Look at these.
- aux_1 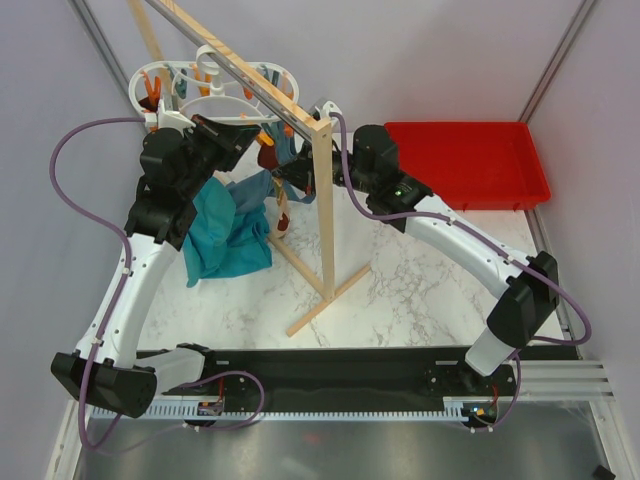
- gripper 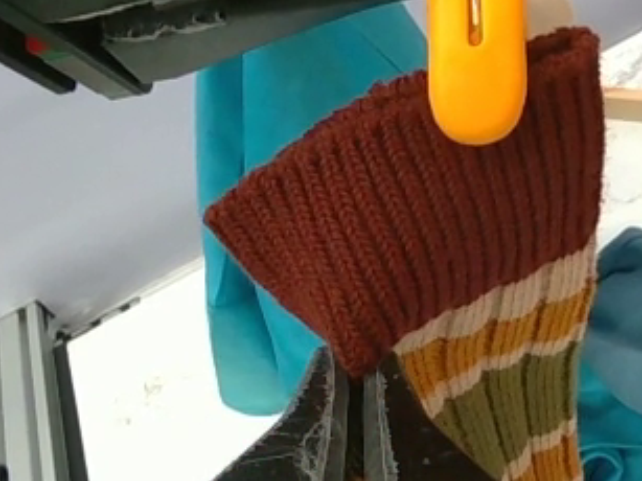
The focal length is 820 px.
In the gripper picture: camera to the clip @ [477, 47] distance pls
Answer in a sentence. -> The picture puts the clip @ [477, 47] at a depth of 11.9 cm.
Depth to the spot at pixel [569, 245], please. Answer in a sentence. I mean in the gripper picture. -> The camera is separated from the spot at pixel [569, 245] by 14.5 cm.
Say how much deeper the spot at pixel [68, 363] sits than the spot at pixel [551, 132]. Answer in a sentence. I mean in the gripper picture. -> The front-to-back separation from the spot at pixel [551, 132] back to the spot at pixel [68, 363] is 57.6 cm.
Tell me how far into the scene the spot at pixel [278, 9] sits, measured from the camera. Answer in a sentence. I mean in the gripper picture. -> In camera coordinates, the spot at pixel [278, 9] has a depth of 14.3 cm.
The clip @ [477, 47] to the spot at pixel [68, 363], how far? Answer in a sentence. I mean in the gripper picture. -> Between the clip @ [477, 47] and the spot at pixel [68, 363], the distance is 65.1 cm.
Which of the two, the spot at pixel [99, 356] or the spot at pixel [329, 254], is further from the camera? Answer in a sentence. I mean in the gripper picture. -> For the spot at pixel [99, 356] versus the spot at pixel [329, 254], the deeper object is the spot at pixel [99, 356].
